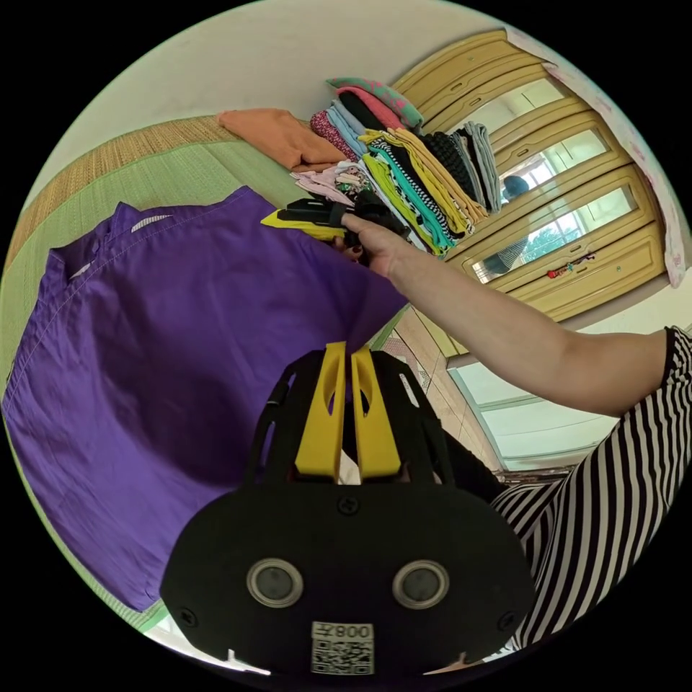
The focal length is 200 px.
point (473, 437) distance from lens	1.603 metres.
point (179, 318) distance from lens	0.174 metres.
point (370, 457) distance from lens	0.065 metres.
